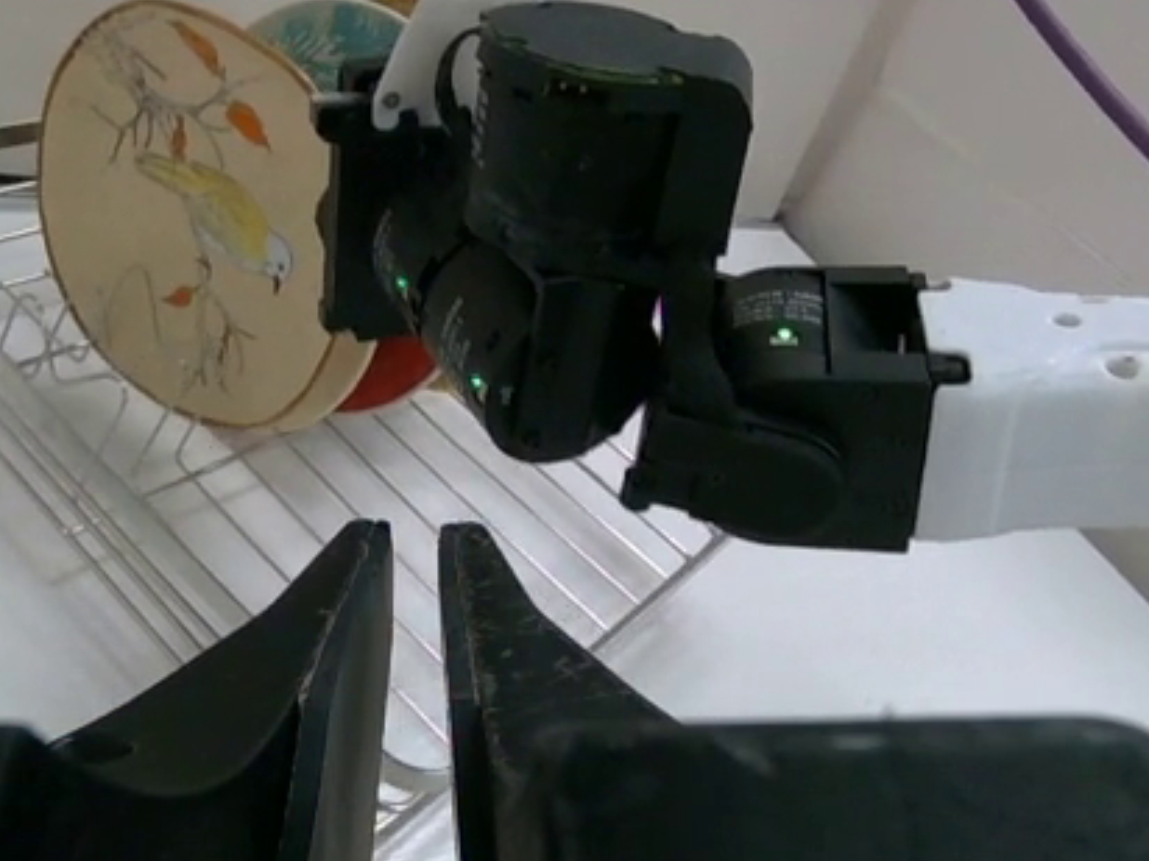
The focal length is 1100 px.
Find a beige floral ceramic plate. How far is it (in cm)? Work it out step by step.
Pixel: (182, 160)
Edges: (140, 0), (238, 423)
Size in pixels = √((238 - 140)² + (423 - 0)²) = 434 px
Actual size ≈ 19.4 cm
Depth = focal length · actual size / size in pixels = 1100 · 19.4 / 434 = 49.2 cm
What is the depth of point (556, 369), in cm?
30.0
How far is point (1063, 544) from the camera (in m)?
0.810
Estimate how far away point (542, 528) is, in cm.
63.5
